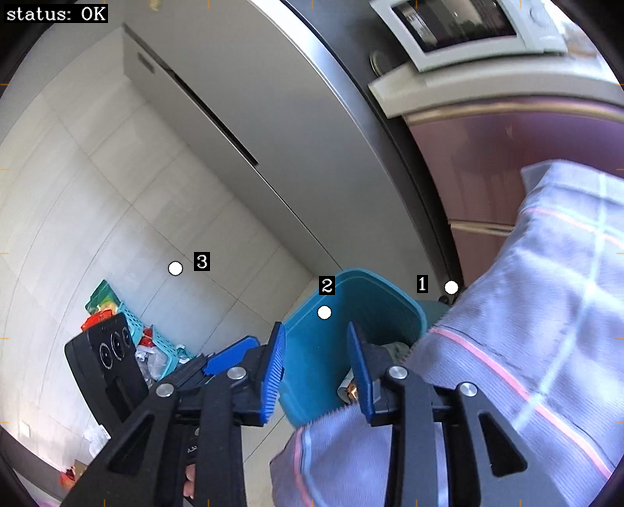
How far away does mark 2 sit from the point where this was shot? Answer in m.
0.384 meters
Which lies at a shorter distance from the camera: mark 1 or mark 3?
mark 1
